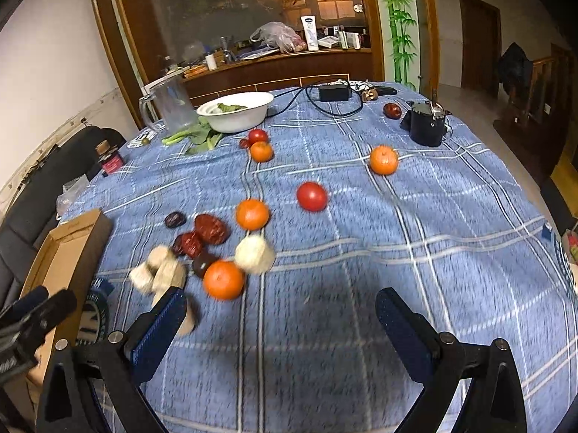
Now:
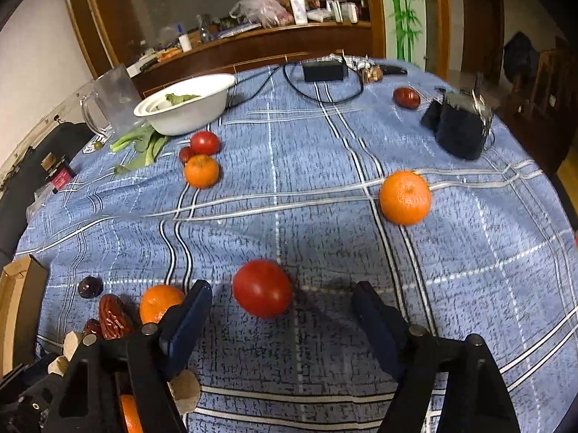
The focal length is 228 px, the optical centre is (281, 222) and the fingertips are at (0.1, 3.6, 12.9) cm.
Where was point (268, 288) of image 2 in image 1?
[317, 193]
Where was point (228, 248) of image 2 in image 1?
[290, 181]
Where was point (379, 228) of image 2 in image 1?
[370, 177]
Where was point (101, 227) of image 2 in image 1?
[183, 184]
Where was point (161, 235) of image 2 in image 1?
[242, 181]
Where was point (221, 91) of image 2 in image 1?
[264, 104]
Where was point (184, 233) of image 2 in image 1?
[260, 177]
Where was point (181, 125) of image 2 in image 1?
[234, 125]
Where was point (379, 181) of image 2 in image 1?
[369, 155]
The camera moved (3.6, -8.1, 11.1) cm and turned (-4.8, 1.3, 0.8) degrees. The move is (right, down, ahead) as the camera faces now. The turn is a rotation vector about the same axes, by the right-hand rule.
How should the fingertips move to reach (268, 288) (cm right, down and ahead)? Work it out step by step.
Match in image 1: (317, 193)
Lens distortion: small
With the camera's turn undone = (317, 193) rotated by (4.8, -1.3, -0.8) degrees = (312, 173)
Shift in y = 173 − 288 = -115 px
Pixels from centre = 173 − 222 = -49 px
Depth = (focal length × move down − pixels from centre × move ahead) ÷ shift = (228 × (-8.1) − (-49) × 11.1) ÷ (-115) = (-1846.8 − (-543.9)) ÷ (-115) = -1302.9 ÷ (-115) = 11.3 cm
Right of the camera = (x − centre x) × depth ÷ focal length = (268 − 281) × 11.3 ÷ 228 = -0.6 cm
Down from the camera = (y − centre y) × depth ÷ focal length = (288 − 222) × 11.3 ÷ 228 = 3.3 cm
Offset = (right, down, depth) − fingertips = (-0.6, 3.3, 11.3) − (0.1, 3.6, 12.9) = (-0.7, -0.3, -1.6) cm
Is that point where the fingertips would close? yes
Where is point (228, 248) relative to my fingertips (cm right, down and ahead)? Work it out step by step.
Match in image 1: (290, 181)
Lens distortion: small
With the camera's turn undone = (290, 181) rotated by (4.8, -1.3, -0.8) degrees = (284, 161)
Shift in y = 161 − 248 = -87 px
Pixels from centre = 161 − 222 = -61 px
Depth = (focal length × move down − pixels from centre × move ahead) ÷ shift = (228 × (-8.1) − (-61) × 11.1) ÷ (-87) = (-1846.8 − (-677.1)) ÷ (-87) = -1169.7 ÷ (-87) = 13.4 cm
Right of the camera = (x − centre x) × depth ÷ focal length = (228 − 281) × 13.4 ÷ 228 = -3.1 cm
Down from the camera = (y − centre y) × depth ÷ focal length = (248 − 222) × 13.4 ÷ 228 = 1.5 cm
Offset = (right, down, depth) − fingertips = (-3.1, 1.5, 13.4) − (0.1, 3.6, 12.9) = (-3.2, -2.1, 0.5) cm
Is that point where the fingertips would close? no
